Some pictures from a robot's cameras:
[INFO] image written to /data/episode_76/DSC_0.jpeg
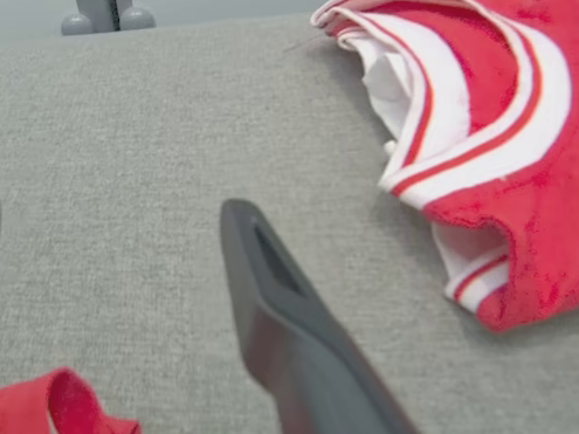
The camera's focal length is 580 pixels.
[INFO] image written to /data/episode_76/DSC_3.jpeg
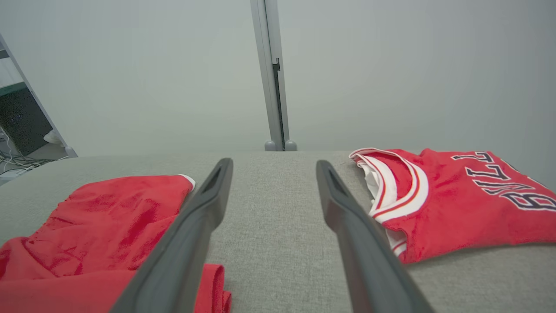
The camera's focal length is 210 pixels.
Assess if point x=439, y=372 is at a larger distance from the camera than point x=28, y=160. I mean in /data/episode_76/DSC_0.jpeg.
no
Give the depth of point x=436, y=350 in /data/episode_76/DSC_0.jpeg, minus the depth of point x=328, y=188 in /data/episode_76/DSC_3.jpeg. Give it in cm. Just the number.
10.0
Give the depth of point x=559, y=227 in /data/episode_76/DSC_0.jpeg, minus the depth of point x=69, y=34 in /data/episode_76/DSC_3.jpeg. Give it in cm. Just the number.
-48.0
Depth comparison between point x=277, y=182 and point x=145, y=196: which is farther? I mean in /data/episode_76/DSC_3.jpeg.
point x=277, y=182
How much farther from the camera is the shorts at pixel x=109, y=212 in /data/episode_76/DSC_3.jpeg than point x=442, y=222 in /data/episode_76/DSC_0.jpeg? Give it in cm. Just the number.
7.7
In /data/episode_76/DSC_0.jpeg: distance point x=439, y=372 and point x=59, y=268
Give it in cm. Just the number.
12.4
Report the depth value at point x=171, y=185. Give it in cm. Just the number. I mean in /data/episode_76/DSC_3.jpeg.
29.0
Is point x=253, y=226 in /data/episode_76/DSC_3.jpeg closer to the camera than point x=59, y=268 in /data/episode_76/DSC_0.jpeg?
no
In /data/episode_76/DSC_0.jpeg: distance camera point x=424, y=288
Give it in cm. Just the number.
20.2
